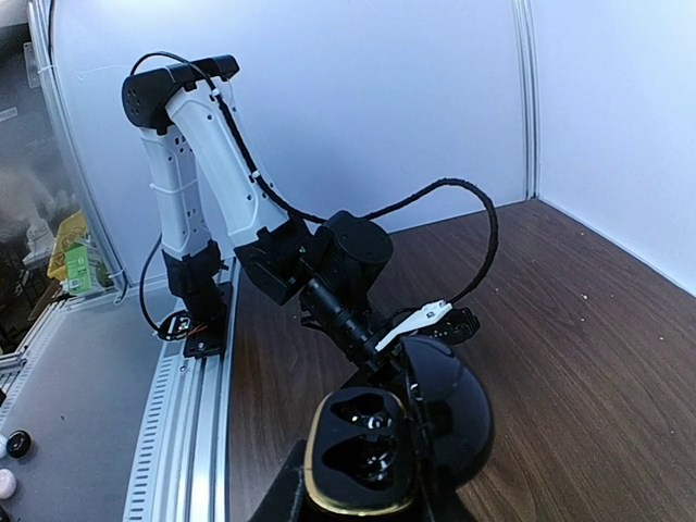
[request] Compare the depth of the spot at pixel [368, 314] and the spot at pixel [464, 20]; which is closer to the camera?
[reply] Looking at the spot at pixel [368, 314] and the spot at pixel [464, 20], what sits nearer the lens is the spot at pixel [368, 314].
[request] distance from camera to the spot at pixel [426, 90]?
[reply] The camera's distance to the spot at pixel [426, 90] comes out to 706 millimetres.
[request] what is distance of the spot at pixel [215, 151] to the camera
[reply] The spot at pixel [215, 151] lies at roughly 342 millimetres from the camera.
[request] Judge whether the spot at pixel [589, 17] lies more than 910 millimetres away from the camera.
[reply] No.
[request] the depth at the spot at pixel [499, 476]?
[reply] The depth of the spot at pixel [499, 476] is 289 millimetres.
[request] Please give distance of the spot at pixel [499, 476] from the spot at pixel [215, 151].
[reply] Between the spot at pixel [499, 476] and the spot at pixel [215, 151], the distance is 421 millimetres.
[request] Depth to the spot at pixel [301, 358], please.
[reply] Relative to the camera, the spot at pixel [301, 358] sits at a depth of 483 millimetres.
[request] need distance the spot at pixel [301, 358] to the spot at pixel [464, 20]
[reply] From the spot at pixel [301, 358] to the spot at pixel [464, 20] it is 729 millimetres.
